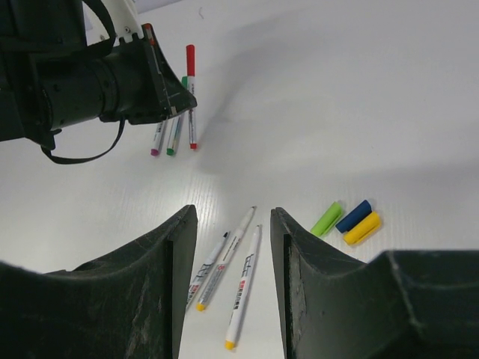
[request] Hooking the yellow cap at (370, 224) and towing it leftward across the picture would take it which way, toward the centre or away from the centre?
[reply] Toward the centre
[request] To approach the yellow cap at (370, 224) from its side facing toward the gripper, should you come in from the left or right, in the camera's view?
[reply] Left
